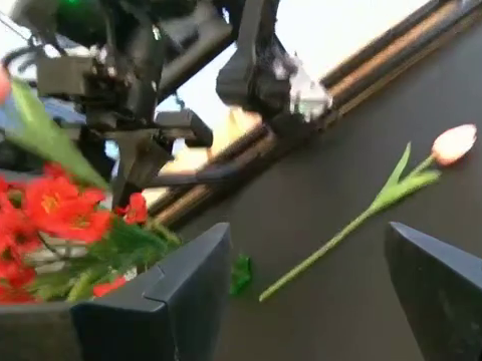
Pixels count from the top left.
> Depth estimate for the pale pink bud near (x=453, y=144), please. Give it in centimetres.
38.6
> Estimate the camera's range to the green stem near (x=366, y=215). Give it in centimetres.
42.3
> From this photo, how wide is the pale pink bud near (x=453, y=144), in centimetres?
3.5
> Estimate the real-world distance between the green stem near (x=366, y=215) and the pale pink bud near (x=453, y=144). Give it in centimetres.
13.5
